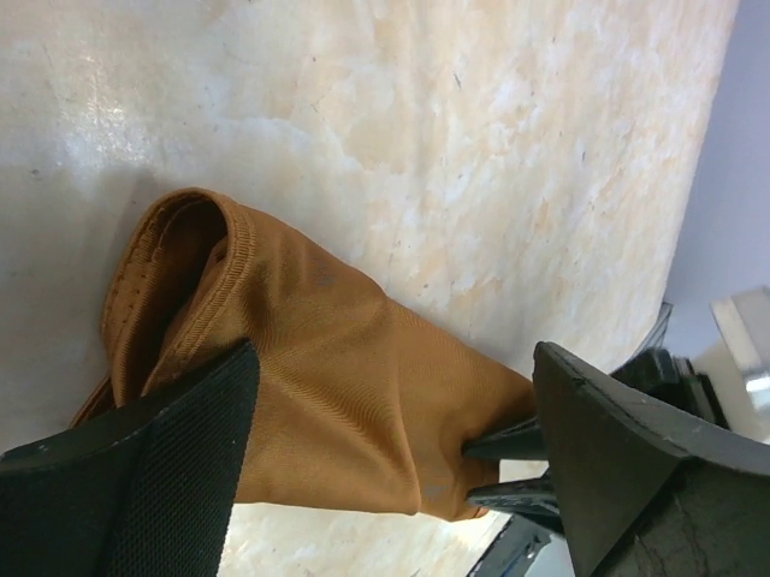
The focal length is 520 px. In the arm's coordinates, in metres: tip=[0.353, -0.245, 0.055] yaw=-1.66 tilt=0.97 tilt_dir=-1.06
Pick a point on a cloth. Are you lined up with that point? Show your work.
Cloth: at (380, 391)
Where the gripper would land if it went straight down: (323, 326)
Gap right in the picture ≈ 0.029 m
Gap up in the picture ≈ -0.039 m
Picture right, in the arm's axes = (cos(yaw), sin(yaw)) = (cos(-1.66), sin(-1.66)) = (-0.089, -0.996)
Picture up, in the arm's axes = (-sin(yaw), cos(yaw)) = (0.996, -0.089)
Move = gap right · picture right + gap up · picture up = 0.029 · (-0.089, -0.996) + (-0.039) · (0.996, -0.089) = (-0.041, -0.025) m
Goal = tip + move = (0.353, -0.245) + (-0.041, -0.025) = (0.312, -0.270) m
Length of the move = √((-0.041)² + (-0.025)²) = 0.048 m
Lined up (within 0.02 m)? 0.048 ≥ 0.02, so no
